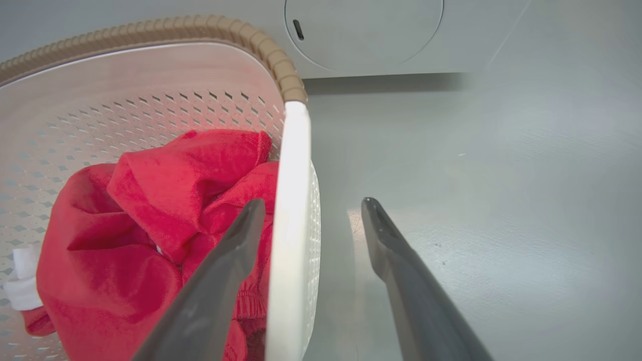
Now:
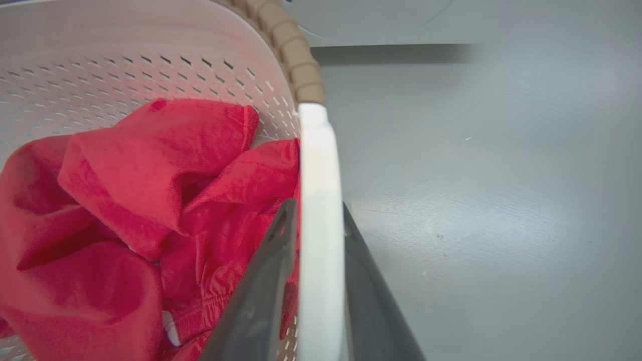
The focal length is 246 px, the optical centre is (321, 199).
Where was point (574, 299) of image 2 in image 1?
[540, 307]
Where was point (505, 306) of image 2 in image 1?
[472, 315]
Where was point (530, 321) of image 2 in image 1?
[498, 330]
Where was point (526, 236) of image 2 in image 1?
[489, 246]
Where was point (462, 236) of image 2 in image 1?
[428, 248]
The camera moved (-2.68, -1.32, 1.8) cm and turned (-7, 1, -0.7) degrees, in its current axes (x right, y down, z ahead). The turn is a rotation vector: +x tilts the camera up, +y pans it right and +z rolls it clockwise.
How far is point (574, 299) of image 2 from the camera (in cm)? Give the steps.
Match in image 1: (540, 307)
Lens distortion: too large to triangulate
Depth ≈ 17.6 cm
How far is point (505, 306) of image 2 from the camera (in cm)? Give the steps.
Match in image 1: (472, 315)
Lens distortion: small
With the camera's turn undone = (472, 315) rotated by (7, -1, 0.7) degrees = (458, 281)
Disparity in x = 458 − 505 = -47 px
Pixels from centre = 458 − 321 = 137 px
Depth = (focal length × move right − pixels from centre × move ahead) / disparity = (246 × (-2.68) − 137 × 1.8) / (-47) = (-659.28 − 246.6) / (-47) = -905.88 / (-47) = 19.3 cm
